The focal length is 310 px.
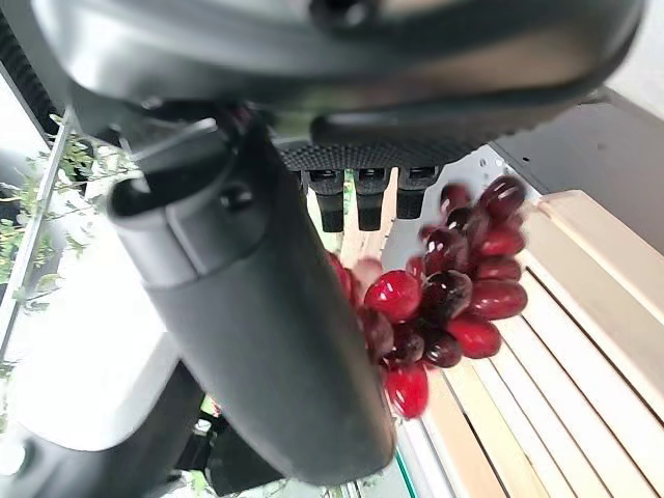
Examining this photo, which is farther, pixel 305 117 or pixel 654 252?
pixel 654 252

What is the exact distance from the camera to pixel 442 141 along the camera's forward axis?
6.6 centimetres

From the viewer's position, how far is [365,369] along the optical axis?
8.1cm

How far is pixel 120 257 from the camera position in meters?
0.13

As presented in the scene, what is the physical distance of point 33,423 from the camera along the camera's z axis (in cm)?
11.1

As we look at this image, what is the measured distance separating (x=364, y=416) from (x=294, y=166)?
0.07m

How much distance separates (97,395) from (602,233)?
0.44 m

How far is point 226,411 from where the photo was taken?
0.231ft

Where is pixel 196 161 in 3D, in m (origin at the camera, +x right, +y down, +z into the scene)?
(-0.022, -0.016, 0.051)

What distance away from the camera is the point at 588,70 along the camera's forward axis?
4.6 cm

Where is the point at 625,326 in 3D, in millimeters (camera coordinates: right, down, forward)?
(247, 58, 259)

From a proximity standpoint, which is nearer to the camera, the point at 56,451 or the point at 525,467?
the point at 56,451

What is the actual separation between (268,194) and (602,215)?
0.43 meters

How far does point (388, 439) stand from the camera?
0.09m

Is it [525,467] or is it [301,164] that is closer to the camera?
[301,164]

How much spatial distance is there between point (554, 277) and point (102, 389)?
0.35 meters

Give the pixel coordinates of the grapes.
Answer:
(446, 301)

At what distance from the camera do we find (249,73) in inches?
1.73
